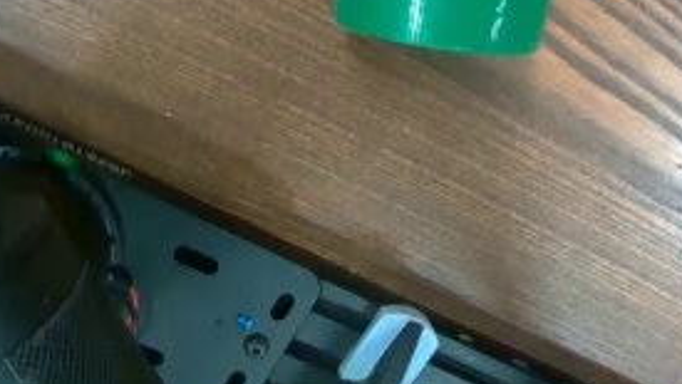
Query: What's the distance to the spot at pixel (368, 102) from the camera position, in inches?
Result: About 11.6 in
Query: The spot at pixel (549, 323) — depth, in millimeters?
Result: About 338 mm
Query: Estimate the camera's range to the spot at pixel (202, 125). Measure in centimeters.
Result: About 28.9 cm
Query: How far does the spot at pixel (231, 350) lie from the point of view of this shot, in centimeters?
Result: About 28.2 cm
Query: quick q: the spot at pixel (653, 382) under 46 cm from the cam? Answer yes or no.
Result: Yes
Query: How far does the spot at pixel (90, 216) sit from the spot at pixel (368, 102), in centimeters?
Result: About 10.9 cm
